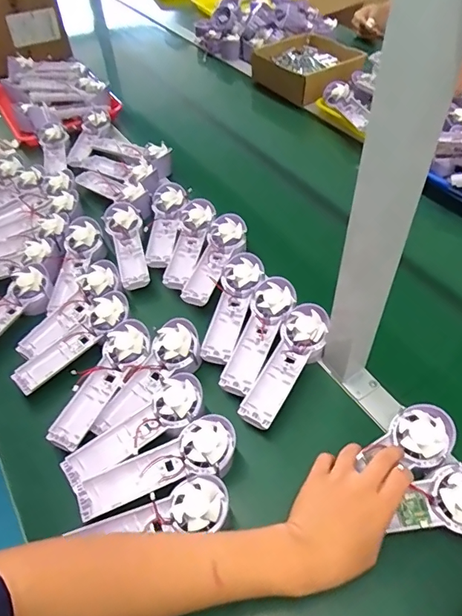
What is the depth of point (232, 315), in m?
0.630
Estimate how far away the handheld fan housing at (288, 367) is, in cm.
57.8
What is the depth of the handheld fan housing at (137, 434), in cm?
52.2
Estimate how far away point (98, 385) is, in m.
0.556
